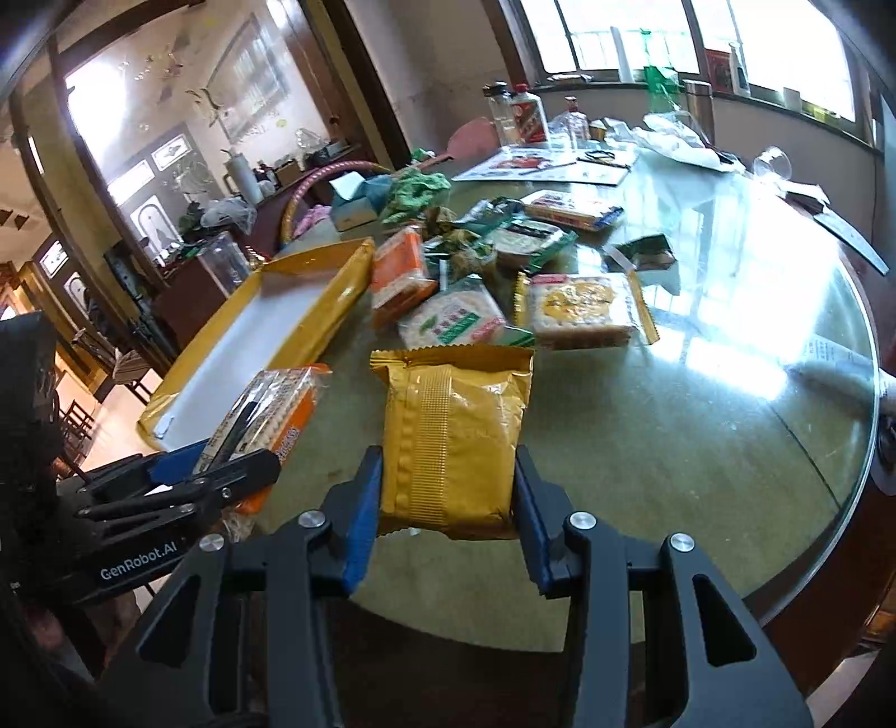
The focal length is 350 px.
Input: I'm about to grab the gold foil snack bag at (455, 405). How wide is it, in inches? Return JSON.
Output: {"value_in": 1.7}
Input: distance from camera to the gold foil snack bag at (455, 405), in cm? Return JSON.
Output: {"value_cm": 11.3}
